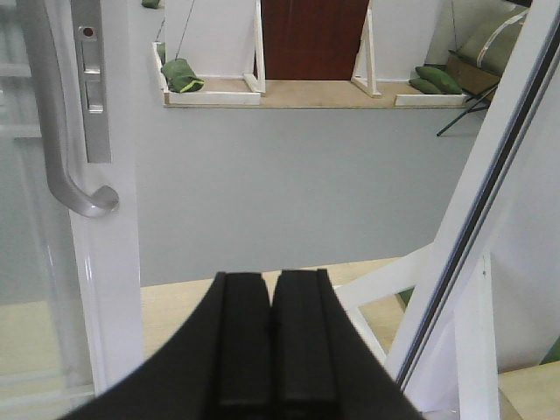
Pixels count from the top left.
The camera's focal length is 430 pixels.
which is deeper the spot at [324, 255] or the spot at [362, 103] The spot at [362, 103]
How far is the spot at [362, 103] from the spot at [308, 388] in centimeters? A rough figure will do. 327 cm
Could you check if the spot at [361, 203] is closer to the camera than 300 cm? Reply YES or NO. YES
The spot at [194, 210]: less than 80 cm from camera? Reply YES or NO. NO
